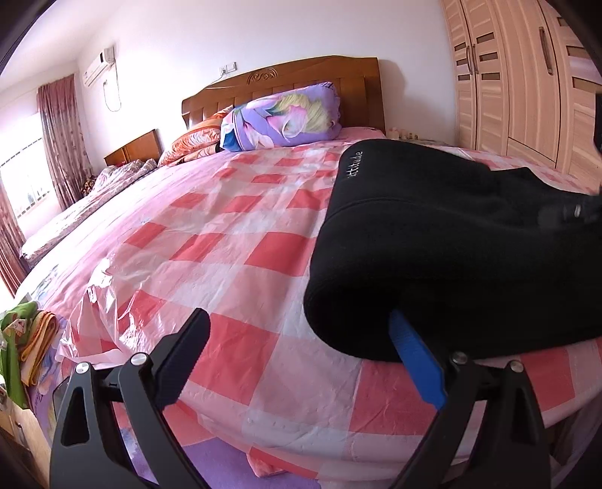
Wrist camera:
sensor-to-wooden headboard @ [286, 75] distance: 1.4 m
the floral purple pillow @ [282, 113] z distance from camera: 1.1 m
true distance the floral purple pillow @ [282, 113] to the wooden headboard @ [286, 75]: 0.7 m
